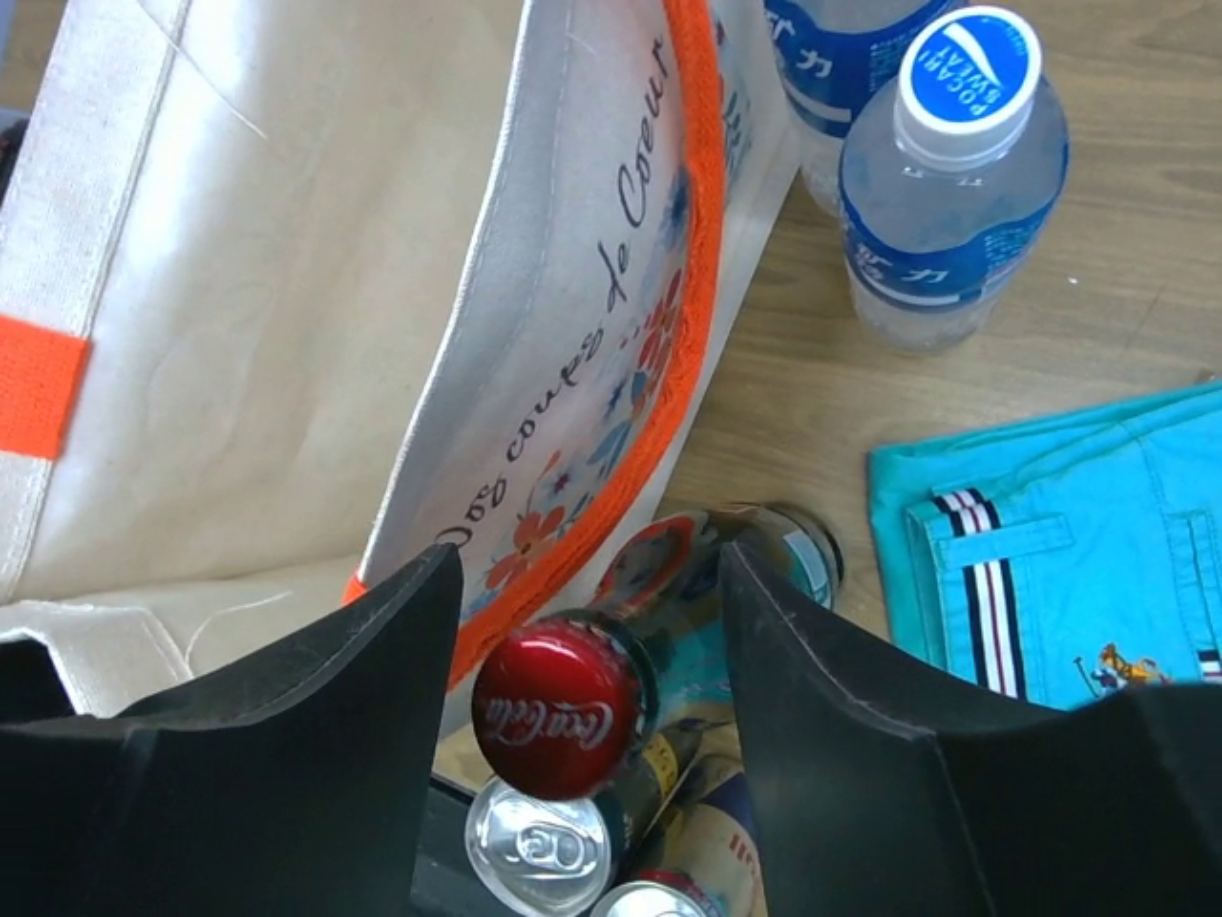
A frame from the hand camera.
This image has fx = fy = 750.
the bag at column 260, row 191 depth estimate: 25.4 centimeters
the red cap at column 558, row 692 est. width: 2.6 centimeters
the bottle at column 957, row 153 camera range: 17.8 centimeters
